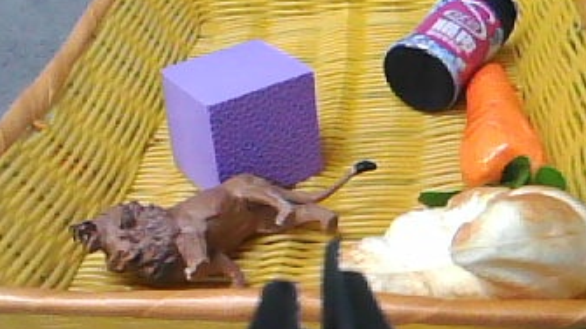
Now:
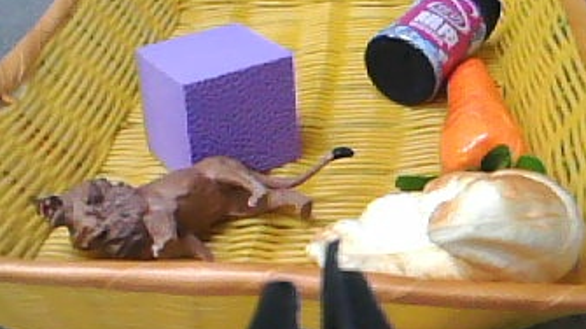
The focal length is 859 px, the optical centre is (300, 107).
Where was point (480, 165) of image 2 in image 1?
[501, 175]
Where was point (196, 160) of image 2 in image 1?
[223, 178]
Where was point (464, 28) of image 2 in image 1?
[481, 34]
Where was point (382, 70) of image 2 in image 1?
[400, 80]
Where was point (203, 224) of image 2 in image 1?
[233, 243]
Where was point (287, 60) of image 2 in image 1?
[308, 76]
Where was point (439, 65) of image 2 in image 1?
[458, 73]
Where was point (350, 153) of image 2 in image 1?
[373, 166]
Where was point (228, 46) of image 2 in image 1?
[250, 64]
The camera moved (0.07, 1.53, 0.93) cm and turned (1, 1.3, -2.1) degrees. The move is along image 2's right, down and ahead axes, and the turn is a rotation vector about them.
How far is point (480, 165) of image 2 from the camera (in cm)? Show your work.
Match in image 1: (501, 175)
Lens distortion: small
Corrected for the turn = (501, 175) rotated by (-1, -1.3, 2.1) degrees = (478, 197)
Parallax in y = 197 - 165 = 32 px
Pixels from centre = 197 - 107 = 90 px
Depth = (focal length * move down - pixels from centre * move ahead) / parallax = (859 * 1.53 - 90 * 0.93) / 32 = (1314.27 - 83.7) / 32 = 1230.57 / 32 = 38.5 cm
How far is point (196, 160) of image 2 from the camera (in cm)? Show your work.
Match in image 1: (223, 178)
Lens distortion: small
Corrected for the turn = (223, 178) rotated by (-1, -1.3, 2.1) degrees = (200, 190)
Parallax in y = 190 - 160 = 30 px
Pixels from centre = 190 - 107 = 83 px
Depth = (focal length * move down - pixels from centre * move ahead) / parallax = (859 * 1.53 - 83 * 0.93) / 30 = (1314.27 - 77.19) / 30 = 1237.08 / 30 = 41.2 cm
